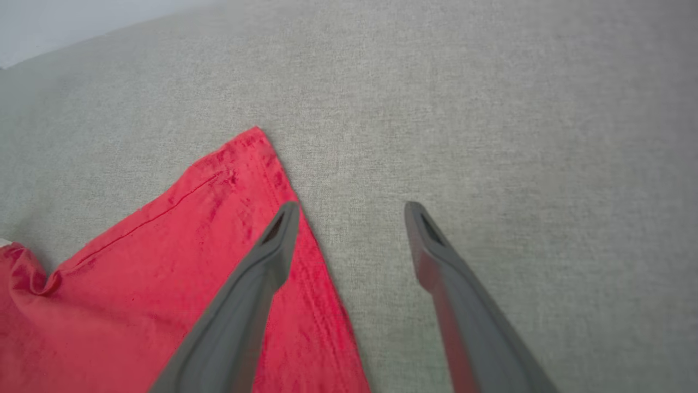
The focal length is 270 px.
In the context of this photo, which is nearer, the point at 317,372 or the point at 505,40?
the point at 317,372

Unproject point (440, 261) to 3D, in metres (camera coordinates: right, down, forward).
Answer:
(0.027, 0.020, 0.078)

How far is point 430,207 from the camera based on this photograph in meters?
0.16

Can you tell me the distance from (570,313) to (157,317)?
24.4 centimetres

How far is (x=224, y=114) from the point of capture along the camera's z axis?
0.22 metres

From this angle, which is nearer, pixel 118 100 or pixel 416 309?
pixel 416 309

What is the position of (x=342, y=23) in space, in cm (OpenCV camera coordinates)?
(-0.4, -15.5, 23.9)

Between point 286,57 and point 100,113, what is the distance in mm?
209

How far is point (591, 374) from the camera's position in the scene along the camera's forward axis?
120mm

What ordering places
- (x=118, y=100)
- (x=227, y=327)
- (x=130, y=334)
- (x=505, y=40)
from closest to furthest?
(x=227, y=327) < (x=130, y=334) < (x=505, y=40) < (x=118, y=100)

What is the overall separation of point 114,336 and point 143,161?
136 millimetres

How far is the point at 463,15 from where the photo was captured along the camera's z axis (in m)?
0.22

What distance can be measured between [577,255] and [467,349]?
126 millimetres

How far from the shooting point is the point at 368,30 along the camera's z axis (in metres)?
0.23

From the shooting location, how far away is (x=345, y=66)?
8.49 inches

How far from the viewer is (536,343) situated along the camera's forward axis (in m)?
0.13

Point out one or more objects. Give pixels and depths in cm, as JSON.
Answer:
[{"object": "red hem", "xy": [229, 179], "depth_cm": 19.4}]

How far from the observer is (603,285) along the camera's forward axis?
132 mm
